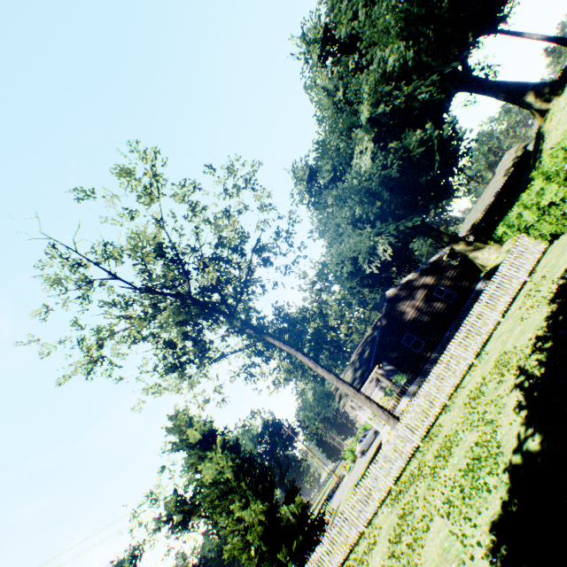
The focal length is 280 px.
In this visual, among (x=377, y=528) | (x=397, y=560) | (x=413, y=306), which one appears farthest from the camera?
(x=413, y=306)

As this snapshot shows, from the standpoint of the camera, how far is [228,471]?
71.9 ft

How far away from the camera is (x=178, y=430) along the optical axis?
982 inches

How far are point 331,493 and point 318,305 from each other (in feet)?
106

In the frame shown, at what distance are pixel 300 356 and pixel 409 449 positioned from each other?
7687 millimetres

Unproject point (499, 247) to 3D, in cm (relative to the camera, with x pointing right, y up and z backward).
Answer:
(2339, 389, -3073)

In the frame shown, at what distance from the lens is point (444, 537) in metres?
7.09

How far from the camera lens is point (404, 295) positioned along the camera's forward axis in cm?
2522

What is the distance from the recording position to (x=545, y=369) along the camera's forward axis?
7.49 m

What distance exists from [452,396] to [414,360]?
9.67 meters

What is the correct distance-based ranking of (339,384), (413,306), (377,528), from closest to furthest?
(377,528) < (339,384) < (413,306)

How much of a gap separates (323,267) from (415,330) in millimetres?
16437

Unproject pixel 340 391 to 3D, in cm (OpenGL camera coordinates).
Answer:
(545, -1026, -2702)

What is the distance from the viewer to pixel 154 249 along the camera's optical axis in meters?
17.7

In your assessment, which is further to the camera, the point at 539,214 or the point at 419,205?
the point at 419,205

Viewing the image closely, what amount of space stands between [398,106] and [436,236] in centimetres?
1499

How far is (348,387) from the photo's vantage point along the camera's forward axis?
17.3 meters

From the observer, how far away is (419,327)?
24.1 meters

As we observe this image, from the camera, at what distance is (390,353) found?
80.0ft

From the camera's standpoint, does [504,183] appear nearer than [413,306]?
No

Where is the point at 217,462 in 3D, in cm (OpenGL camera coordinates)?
(-519, -1410, -2228)

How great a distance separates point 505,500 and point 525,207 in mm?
26347

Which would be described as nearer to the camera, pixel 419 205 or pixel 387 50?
pixel 419 205
